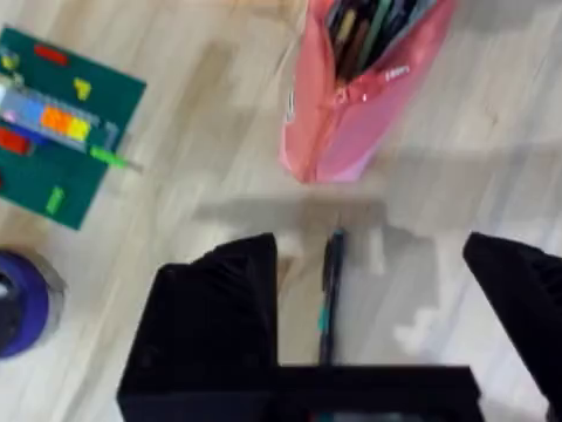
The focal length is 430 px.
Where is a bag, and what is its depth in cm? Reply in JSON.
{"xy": [354, 100], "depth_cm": 31.1}
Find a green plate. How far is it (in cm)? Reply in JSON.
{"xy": [79, 181], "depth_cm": 41.4}
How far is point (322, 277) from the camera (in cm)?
39.8
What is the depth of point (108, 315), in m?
0.41
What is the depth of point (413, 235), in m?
0.40
